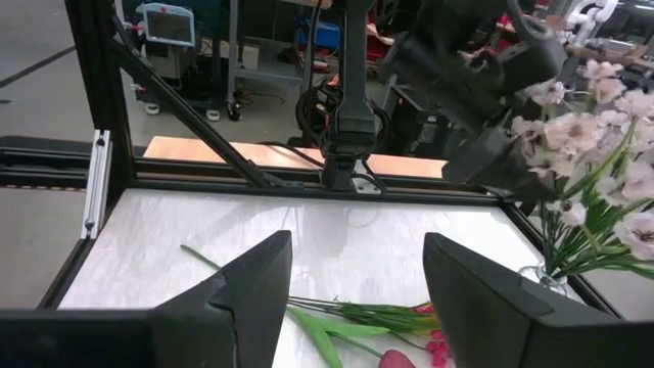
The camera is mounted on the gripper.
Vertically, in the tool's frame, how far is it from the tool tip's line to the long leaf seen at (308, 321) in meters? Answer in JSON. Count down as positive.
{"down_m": 0.225}
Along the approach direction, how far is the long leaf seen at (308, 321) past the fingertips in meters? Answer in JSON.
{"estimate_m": 0.206}
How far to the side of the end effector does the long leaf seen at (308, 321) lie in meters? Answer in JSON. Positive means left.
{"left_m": 0.035}
